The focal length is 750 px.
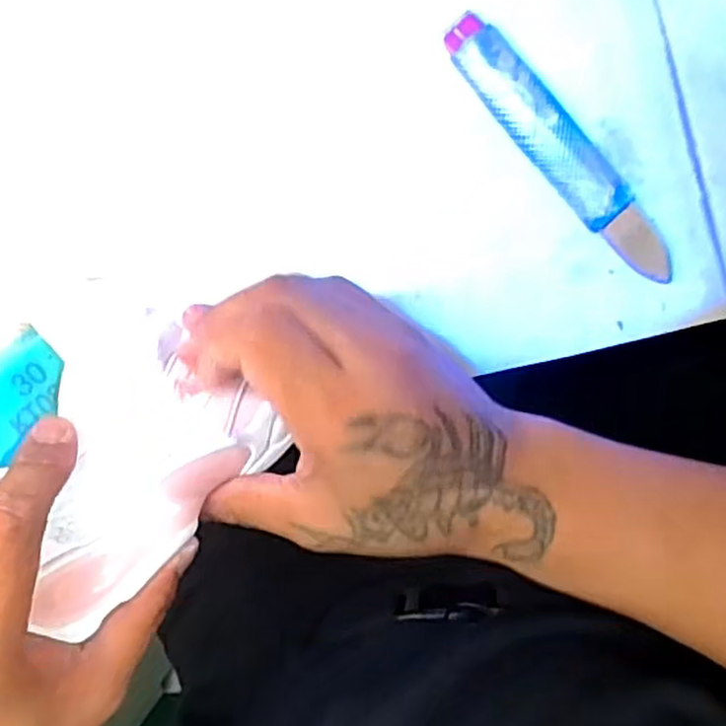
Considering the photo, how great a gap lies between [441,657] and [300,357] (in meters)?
0.155

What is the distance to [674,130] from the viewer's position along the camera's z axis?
37.4cm

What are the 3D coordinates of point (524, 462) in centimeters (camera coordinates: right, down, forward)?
(6.4, 3.9, 29.7)

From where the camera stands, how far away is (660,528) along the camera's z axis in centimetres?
28.5

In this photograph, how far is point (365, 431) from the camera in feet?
0.840

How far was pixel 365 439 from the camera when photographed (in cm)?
25.6

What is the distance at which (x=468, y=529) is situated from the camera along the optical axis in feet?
0.925

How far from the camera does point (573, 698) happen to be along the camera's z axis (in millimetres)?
293

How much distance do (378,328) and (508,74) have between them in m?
0.170

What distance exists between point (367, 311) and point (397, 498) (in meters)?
0.072

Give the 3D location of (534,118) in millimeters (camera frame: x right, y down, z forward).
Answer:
(84, -120, 368)

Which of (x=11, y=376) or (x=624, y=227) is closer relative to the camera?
(x=11, y=376)

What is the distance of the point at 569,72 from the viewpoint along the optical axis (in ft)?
1.253

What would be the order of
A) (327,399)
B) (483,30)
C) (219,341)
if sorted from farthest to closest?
(483,30) > (219,341) > (327,399)

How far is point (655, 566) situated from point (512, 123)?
21.9 cm

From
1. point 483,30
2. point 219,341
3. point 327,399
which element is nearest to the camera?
point 327,399

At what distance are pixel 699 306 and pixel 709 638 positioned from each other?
0.171m

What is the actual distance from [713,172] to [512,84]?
0.110 m

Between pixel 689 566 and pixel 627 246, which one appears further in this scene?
pixel 627 246

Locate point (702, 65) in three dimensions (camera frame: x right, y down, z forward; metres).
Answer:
(0.168, -0.147, 0.371)

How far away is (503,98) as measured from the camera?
371 millimetres

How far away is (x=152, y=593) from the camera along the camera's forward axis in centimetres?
28.6

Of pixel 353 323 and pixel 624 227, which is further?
pixel 624 227
